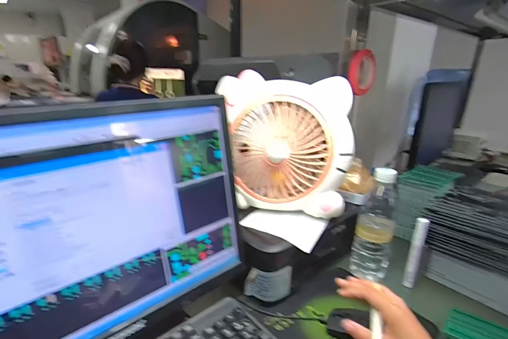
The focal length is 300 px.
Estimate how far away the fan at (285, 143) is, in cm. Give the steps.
Opposite edges: (282, 79), (282, 211)
Actual size ~ 24.7 cm
Size in pixels = 211 - 79 = 132 px
Depth = focal length * actual size / size in pixels = 300 * 24.7 / 132 = 56.1 cm
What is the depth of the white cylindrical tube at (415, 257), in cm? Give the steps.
Opposite edges: (423, 217), (408, 288)
Actual size ~ 13.5 cm
Size in pixels = sqrt((423 - 408)**2 + (288 - 217)**2) = 73 px
Depth = focal length * actual size / size in pixels = 300 * 13.5 / 73 = 55.5 cm
